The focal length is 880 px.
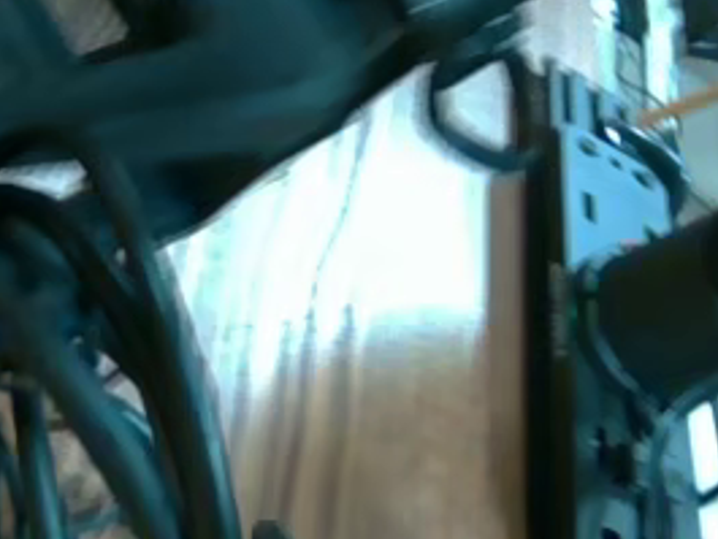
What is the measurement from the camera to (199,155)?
0.12 metres

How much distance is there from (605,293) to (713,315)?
46 millimetres

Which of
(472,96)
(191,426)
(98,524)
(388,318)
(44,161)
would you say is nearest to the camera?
(191,426)

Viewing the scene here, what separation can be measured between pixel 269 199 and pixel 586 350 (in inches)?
5.48

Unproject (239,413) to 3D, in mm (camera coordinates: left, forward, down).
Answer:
(40, 290, 48)

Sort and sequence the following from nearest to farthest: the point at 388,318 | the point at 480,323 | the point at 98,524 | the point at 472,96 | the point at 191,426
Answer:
the point at 191,426 < the point at 98,524 < the point at 388,318 < the point at 480,323 < the point at 472,96

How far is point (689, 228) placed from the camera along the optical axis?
0.35 m

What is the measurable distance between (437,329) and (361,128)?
91 millimetres

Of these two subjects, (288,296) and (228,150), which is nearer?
(228,150)

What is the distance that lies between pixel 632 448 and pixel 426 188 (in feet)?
0.43

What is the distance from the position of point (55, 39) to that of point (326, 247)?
23.0 cm

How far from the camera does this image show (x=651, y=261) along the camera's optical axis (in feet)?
1.16

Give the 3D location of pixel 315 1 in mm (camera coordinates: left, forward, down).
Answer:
(6, 113, -34)

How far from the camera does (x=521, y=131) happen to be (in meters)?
0.45

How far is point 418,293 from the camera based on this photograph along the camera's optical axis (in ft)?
1.18

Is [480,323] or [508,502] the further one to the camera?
[480,323]

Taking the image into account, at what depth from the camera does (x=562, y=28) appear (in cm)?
50.6

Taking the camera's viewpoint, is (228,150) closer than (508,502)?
Yes

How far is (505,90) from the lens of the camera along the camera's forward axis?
45.3 centimetres

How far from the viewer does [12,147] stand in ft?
0.36

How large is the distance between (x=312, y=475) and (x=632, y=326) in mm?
139

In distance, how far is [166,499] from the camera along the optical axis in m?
0.08

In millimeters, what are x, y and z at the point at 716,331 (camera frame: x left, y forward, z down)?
(-124, 329, 22)
